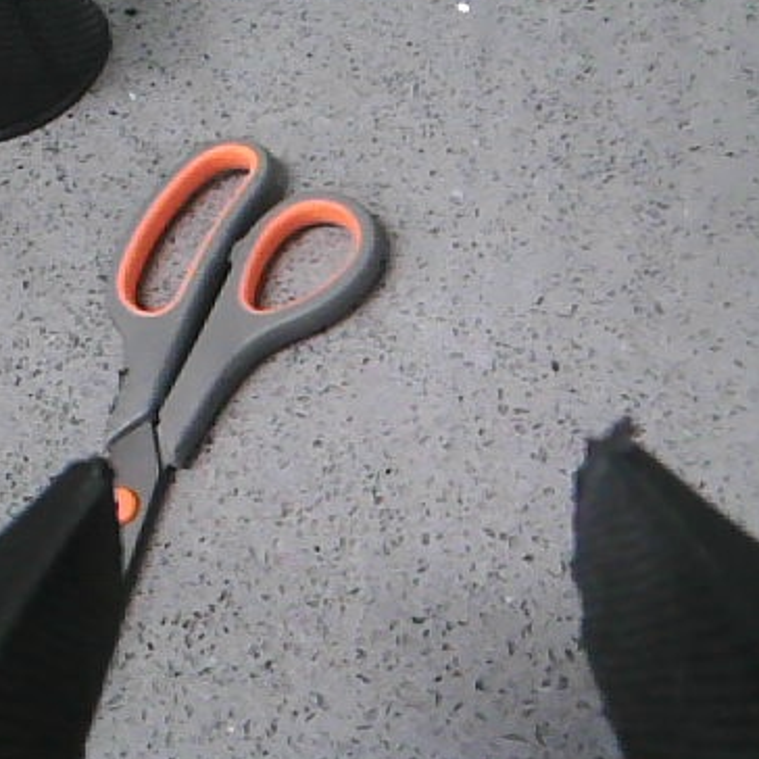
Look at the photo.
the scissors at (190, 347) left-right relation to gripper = left
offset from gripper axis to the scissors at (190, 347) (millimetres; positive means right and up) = -45, -57
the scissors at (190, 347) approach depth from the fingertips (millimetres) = 162
